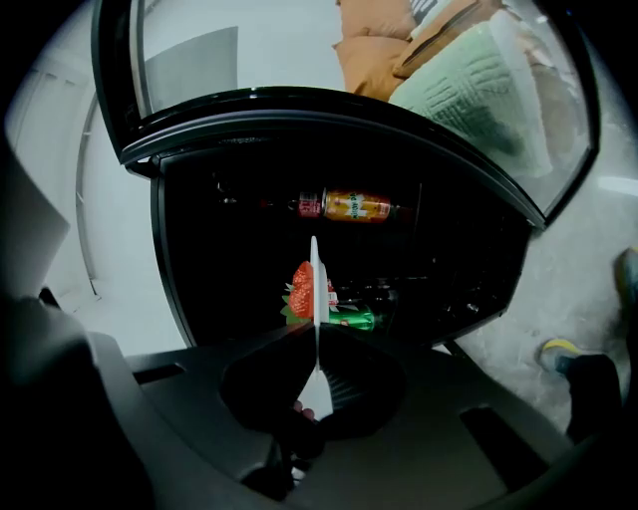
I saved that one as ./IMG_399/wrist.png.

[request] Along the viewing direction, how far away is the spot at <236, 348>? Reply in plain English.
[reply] The spot at <236, 348> sits about 2.0 inches away.
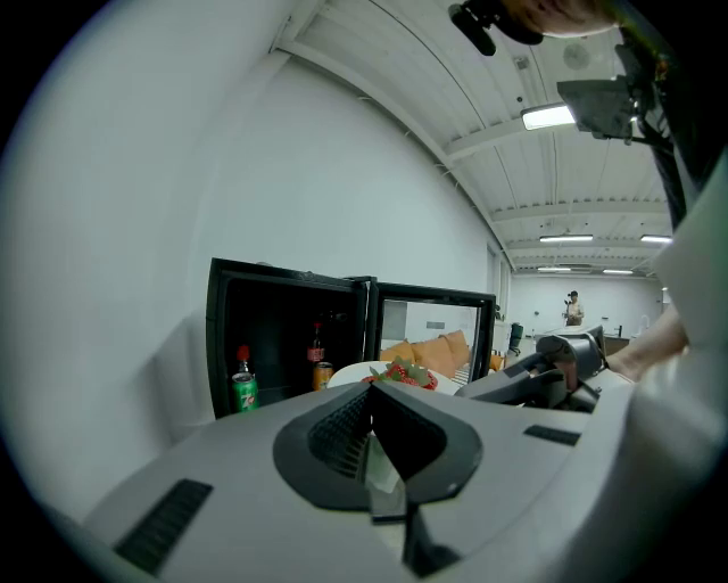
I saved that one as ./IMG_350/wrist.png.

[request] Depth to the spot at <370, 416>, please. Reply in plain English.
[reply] Looks like 3.9 inches.
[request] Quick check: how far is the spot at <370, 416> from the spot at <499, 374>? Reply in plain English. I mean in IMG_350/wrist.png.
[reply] Approximately 4.8 inches.
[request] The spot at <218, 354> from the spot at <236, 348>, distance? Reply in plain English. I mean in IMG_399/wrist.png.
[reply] Close to 0.3 inches.
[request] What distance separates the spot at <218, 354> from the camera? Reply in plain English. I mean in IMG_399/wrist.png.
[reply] Somewhere near 1.8 inches.
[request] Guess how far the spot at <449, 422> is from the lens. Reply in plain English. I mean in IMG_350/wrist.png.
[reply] The depth is 2.1 inches.
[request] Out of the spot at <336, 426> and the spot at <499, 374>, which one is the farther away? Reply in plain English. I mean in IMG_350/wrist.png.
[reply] The spot at <499, 374> is more distant.
